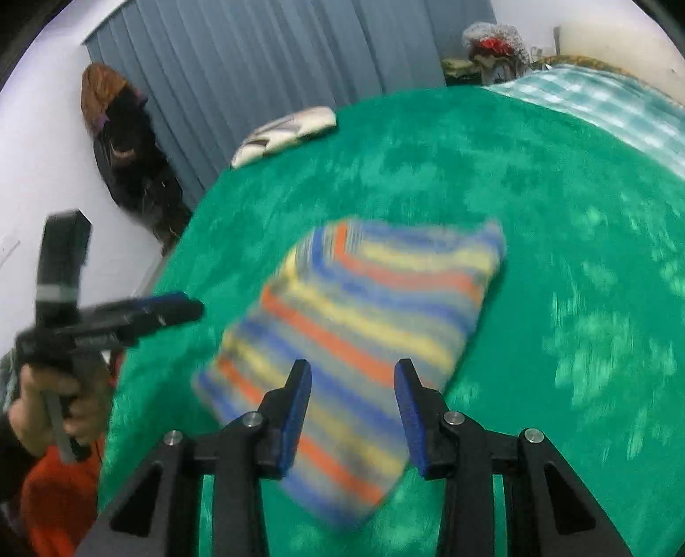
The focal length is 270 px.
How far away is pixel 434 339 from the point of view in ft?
0.59

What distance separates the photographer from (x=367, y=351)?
0.634ft

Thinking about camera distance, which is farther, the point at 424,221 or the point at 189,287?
the point at 189,287

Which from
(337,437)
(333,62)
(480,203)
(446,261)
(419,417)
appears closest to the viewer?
(419,417)

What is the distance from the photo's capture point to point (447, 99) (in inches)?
31.97

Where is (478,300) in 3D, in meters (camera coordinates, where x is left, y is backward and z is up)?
(-0.103, -0.190, -0.016)

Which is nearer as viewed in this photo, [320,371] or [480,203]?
[320,371]

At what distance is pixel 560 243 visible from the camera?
0.20m

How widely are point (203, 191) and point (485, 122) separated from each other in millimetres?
2083

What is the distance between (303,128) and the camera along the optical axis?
30.64 inches

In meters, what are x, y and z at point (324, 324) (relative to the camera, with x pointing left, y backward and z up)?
(0.015, -0.224, -0.038)

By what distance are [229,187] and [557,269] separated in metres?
0.73

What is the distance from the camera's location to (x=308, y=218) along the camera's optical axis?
1.252ft

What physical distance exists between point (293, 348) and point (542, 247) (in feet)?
0.81

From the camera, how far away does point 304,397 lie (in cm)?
10.4

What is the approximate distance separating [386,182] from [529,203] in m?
0.21

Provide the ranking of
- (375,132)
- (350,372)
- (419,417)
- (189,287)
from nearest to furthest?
1. (419,417)
2. (350,372)
3. (189,287)
4. (375,132)

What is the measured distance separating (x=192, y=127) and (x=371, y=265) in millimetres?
2071

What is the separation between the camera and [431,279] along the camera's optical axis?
218 millimetres

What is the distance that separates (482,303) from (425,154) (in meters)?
0.34

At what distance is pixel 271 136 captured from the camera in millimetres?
808

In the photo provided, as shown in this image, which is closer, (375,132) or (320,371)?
(320,371)

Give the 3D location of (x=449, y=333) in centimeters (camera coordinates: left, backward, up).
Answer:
(-7.6, -18.0, -3.9)
